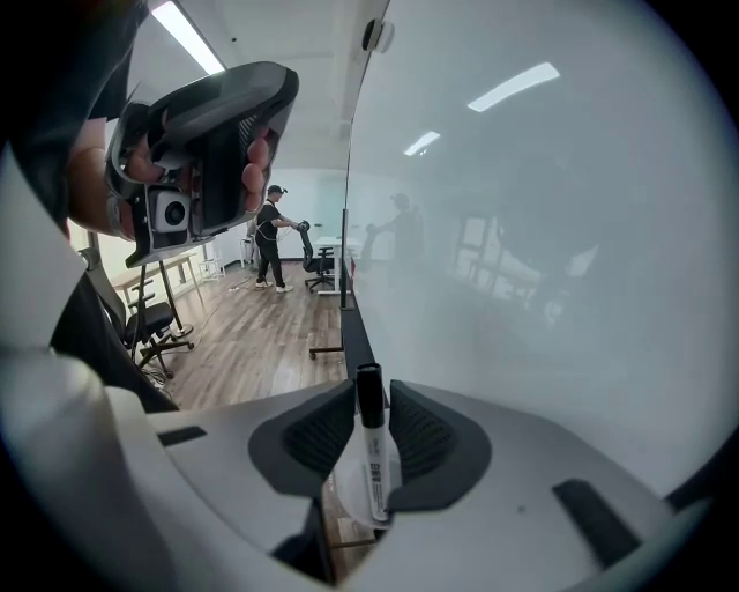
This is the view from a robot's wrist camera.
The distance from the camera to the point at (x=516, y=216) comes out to 6.5 cm.
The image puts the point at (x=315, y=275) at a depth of 352.6 cm.
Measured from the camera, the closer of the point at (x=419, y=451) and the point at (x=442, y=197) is the point at (x=419, y=451).
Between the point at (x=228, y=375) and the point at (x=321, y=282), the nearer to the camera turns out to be the point at (x=228, y=375).
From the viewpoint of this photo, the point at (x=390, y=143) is 22.6 cm away.
